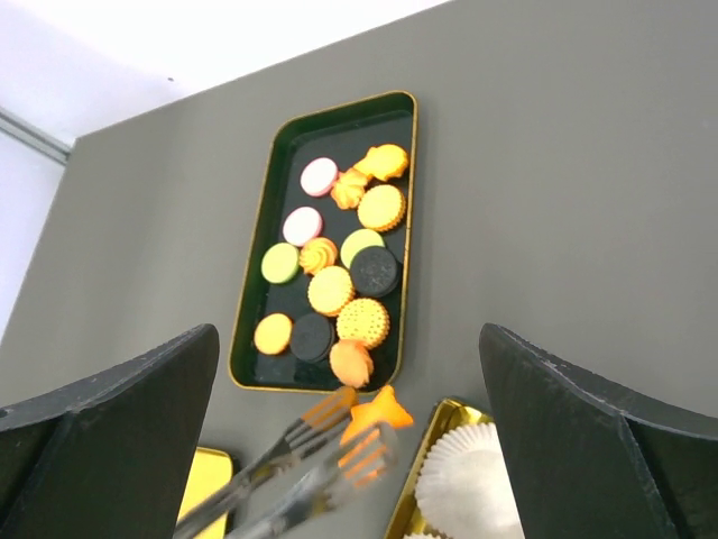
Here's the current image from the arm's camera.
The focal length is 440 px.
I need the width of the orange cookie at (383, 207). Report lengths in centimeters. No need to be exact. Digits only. 5
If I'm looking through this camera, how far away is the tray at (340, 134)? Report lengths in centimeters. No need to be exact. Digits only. 51
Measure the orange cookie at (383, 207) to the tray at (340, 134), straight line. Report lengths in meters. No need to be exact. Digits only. 0.13
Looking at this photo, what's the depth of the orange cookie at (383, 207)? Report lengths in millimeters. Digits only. 423
